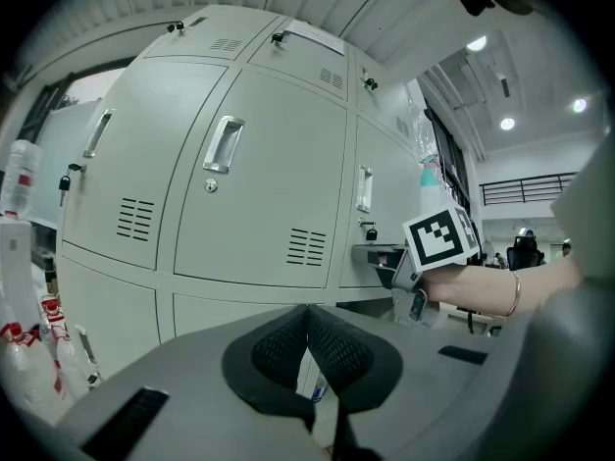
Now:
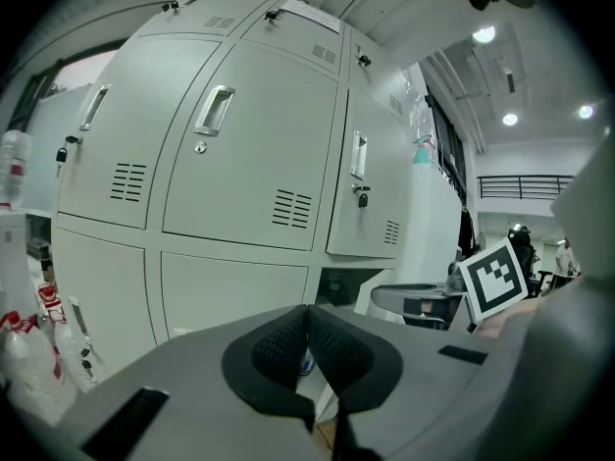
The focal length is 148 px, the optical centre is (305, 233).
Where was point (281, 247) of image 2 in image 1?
[295, 286]
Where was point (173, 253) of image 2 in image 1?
[185, 295]
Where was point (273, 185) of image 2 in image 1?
[287, 224]
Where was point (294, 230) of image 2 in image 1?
[309, 268]
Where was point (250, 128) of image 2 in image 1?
[262, 163]
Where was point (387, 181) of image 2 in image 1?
[398, 210]
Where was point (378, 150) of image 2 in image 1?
[385, 178]
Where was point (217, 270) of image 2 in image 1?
[231, 311]
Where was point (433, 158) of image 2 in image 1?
[438, 176]
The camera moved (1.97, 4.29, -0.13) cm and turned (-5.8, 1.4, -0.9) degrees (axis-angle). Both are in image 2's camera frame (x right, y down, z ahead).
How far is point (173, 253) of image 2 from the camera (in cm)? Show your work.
In image 1: (185, 295)
Lens distortion: too large to triangulate
Estimated depth ≈ 19.3 cm
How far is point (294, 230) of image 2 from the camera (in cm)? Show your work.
In image 1: (309, 268)
Lens distortion: small
Without the rotation = (309, 268) rotated by (5.8, -1.4, 0.9) degrees = (305, 253)
Parallax in y = 253 - 230 = 23 px
Pixels from centre = 253 - 233 = 20 px
Depth = (focal length · move down - pixels from centre · move ahead) / parallax = (148 · 4.29 - 20 · (-0.13)) / 23 = (634.92 - (-2.6)) / 23 = 637.52 / 23 = 27.7 cm
